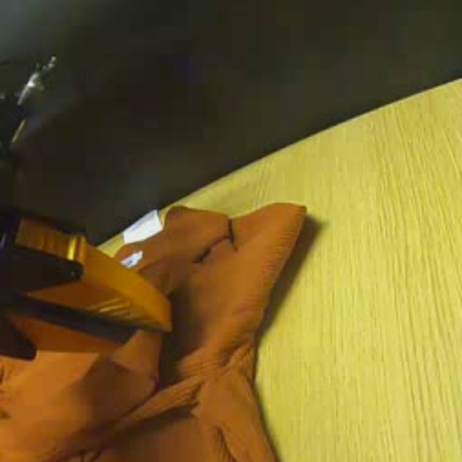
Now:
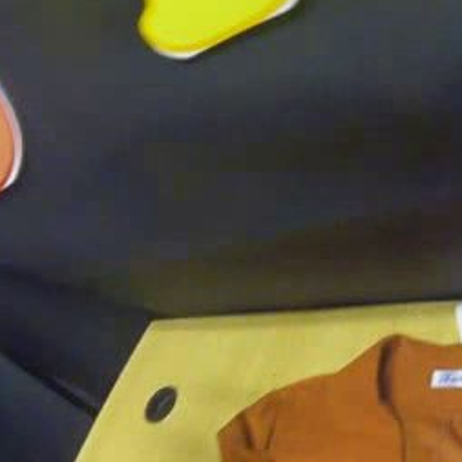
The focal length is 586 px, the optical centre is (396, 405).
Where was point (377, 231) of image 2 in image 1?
[25, 170]
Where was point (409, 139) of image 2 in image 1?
[14, 86]
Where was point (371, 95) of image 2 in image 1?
out of view
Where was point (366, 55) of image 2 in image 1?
out of view
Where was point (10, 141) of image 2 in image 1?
out of view
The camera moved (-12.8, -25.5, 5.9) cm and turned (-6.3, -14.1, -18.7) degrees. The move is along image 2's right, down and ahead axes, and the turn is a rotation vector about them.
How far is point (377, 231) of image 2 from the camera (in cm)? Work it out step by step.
Match in image 1: (25, 170)
Lens distortion: too large to triangulate
Depth by eye ≈ 42.7 cm
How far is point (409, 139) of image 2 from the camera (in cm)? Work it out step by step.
Match in image 1: (14, 86)
Lens distortion: too large to triangulate
Depth by eye ≈ 31.7 cm
